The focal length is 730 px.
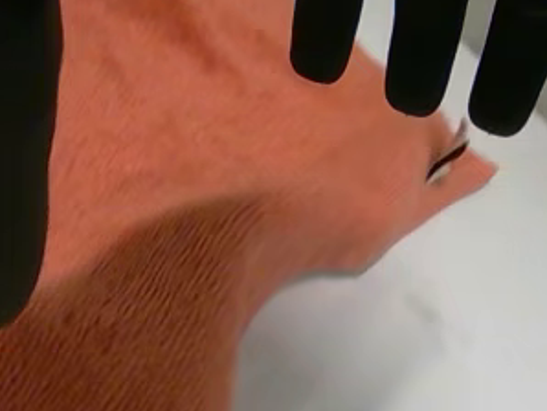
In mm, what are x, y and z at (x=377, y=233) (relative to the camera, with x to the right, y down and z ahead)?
(47, 13, 324)

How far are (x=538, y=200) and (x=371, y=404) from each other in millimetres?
284

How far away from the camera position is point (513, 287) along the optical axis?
1.231 feet

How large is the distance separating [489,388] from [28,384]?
0.199 m

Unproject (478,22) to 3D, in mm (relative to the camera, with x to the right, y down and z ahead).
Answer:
(180, -159, 644)

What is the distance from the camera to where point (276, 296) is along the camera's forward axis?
268 mm

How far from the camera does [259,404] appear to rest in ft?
0.744

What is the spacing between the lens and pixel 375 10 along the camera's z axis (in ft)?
1.878

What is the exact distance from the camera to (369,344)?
27.7 centimetres

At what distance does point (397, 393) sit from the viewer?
0.266 metres

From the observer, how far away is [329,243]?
0.948 ft

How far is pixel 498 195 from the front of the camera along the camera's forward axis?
0.451m

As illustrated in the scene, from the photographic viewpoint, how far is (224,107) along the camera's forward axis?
0.320 meters

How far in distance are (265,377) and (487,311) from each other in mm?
151

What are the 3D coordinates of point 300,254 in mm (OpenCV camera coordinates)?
(10, 19, 272)
